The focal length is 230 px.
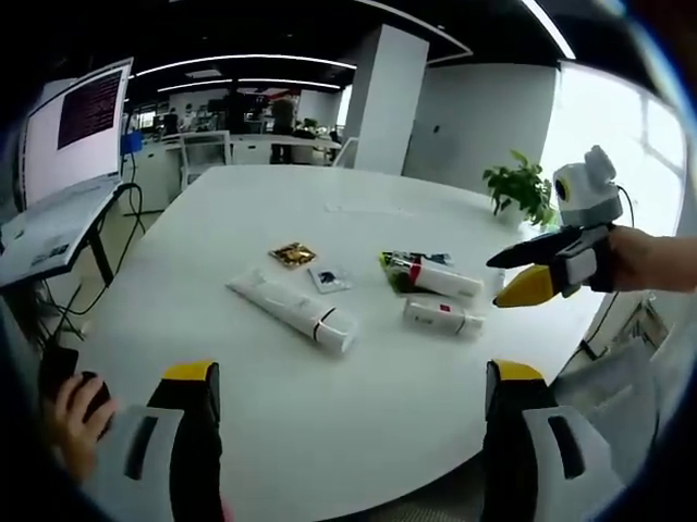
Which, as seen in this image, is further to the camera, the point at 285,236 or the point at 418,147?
the point at 418,147

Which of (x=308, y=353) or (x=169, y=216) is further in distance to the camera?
(x=169, y=216)

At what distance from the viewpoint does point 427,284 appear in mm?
354

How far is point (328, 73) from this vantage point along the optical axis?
480.4cm

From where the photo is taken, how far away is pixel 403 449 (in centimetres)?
15.4

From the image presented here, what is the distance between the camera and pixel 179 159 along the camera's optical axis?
5.400 ft

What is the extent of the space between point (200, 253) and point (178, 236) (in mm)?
102

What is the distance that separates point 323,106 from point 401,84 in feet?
13.355

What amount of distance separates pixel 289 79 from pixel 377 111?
4.517 m

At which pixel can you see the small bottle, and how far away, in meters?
[440, 317], 0.283 meters

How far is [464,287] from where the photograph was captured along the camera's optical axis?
345 mm

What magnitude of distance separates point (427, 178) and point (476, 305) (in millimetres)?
3428

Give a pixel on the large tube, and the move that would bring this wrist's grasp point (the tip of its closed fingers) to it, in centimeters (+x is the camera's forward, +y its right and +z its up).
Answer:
(292, 312), offset (13.0, -6.7, -1.0)

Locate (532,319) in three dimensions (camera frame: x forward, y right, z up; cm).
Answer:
(34.1, 35.3, -11.5)

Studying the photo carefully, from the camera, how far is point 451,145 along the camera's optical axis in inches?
109.49

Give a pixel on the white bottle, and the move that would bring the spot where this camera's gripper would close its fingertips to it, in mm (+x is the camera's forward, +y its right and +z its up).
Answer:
(441, 281), offset (225, 145, 18)

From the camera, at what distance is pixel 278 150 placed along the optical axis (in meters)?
3.853

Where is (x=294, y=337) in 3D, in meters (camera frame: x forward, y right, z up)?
(0.250, -0.067, -0.089)

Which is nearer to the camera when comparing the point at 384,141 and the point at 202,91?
the point at 384,141

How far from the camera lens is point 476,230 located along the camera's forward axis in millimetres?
710

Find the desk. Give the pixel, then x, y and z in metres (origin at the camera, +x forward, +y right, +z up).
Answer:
(359, 370), at (0.228, 0.008, -0.118)
